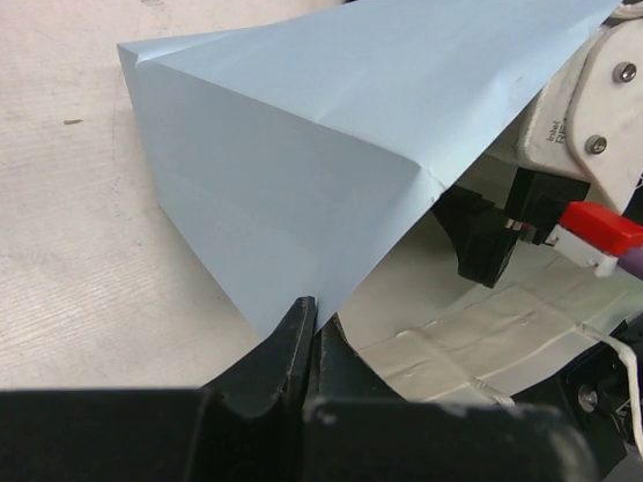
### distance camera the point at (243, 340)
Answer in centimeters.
About 35.7 cm.

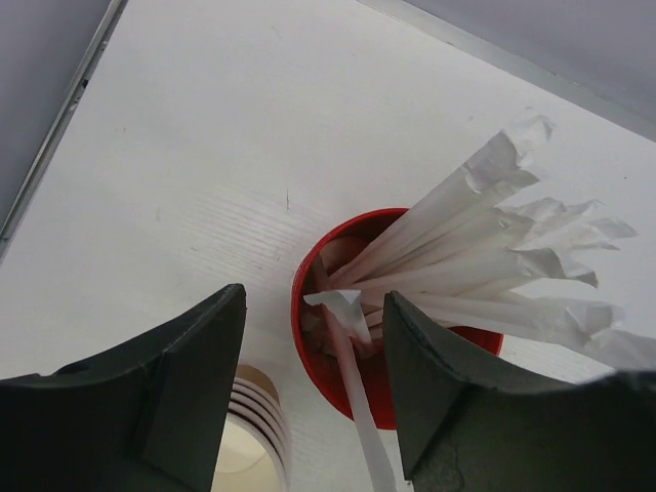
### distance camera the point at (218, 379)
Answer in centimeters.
About 11.6 cm.

